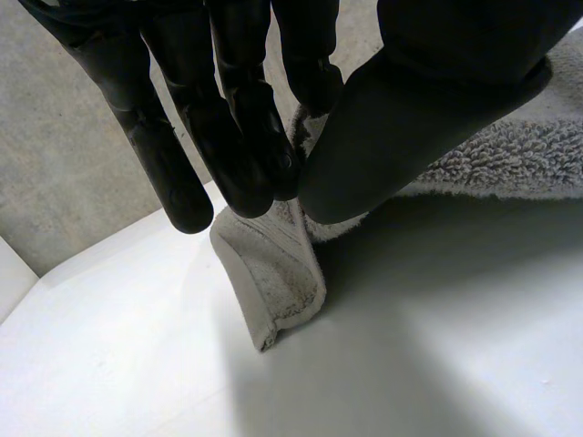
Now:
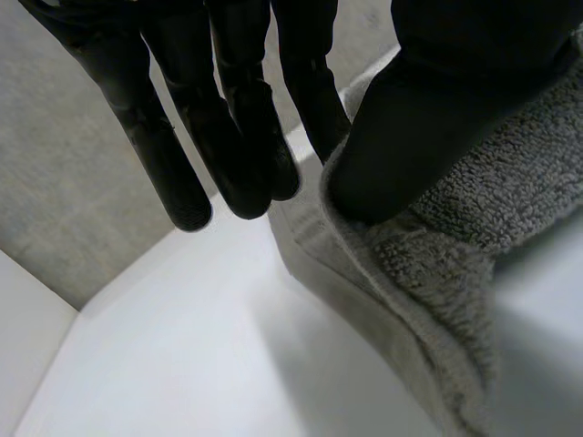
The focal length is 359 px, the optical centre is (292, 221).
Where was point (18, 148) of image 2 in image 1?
[8, 109]
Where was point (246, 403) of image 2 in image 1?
[162, 401]
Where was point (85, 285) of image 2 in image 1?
[50, 253]
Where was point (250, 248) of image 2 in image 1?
[209, 253]
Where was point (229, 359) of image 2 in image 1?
[160, 357]
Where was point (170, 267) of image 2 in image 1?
[135, 253]
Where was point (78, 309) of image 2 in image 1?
[39, 275]
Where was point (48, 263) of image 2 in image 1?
[18, 225]
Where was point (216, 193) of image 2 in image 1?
hidden
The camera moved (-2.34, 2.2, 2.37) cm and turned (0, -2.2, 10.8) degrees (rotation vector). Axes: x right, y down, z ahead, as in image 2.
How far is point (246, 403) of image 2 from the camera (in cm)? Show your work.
Same point in image 1: (162, 401)
Lens distortion: small
Without the rotation = (162, 401) rotated by (0, 2.2, -10.8) degrees = (213, 419)
Parallax in x = 213 − 246 = -33 px
Pixels from centre = 213 − 292 = -79 px
Depth = (focal length × move right − pixels from centre × move ahead) / parallax = (359 × (-2.34) − (-79) × 2.37) / (-33) = (-840.06 − (-187.23)) / (-33) = -652.83 / (-33) = 19.8 cm
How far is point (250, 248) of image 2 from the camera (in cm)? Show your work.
Same point in image 1: (209, 253)
Lens distortion: small
Without the rotation = (209, 253) rotated by (0, 2.2, -10.8) degrees = (231, 266)
Parallax in x = 231 − 250 = -19 px
Pixels from centre = 231 − 292 = -61 px
Depth = (focal length × move right − pixels from centre × move ahead) / parallax = (359 × (-2.34) − (-61) × 2.37) / (-19) = (-840.06 − (-144.57)) / (-19) = -695.49 / (-19) = 36.6 cm
